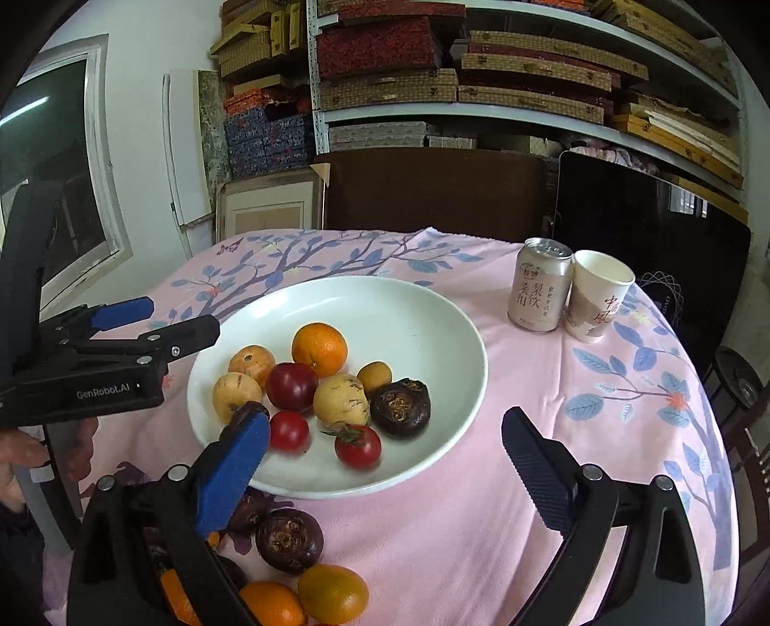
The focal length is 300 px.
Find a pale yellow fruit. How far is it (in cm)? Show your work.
Position in the image: (340, 398)
Opposite edges: (313, 400), (366, 398)
Size in pixels = √((366 - 313)² + (400 - 398)²) = 53 px
Actual size ≈ 3.6 cm
Distance from the camera = focal length · actual size / size in pixels = 300 · 3.6 / 53 = 20.4 cm
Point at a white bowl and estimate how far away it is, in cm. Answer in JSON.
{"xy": [402, 324], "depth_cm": 30.2}
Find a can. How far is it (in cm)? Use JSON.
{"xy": [544, 264], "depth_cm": 25.5}
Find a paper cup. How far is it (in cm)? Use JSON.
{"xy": [602, 281], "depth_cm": 22.4}
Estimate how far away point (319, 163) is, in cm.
105.0
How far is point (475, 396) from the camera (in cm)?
19.4
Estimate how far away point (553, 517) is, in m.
0.06
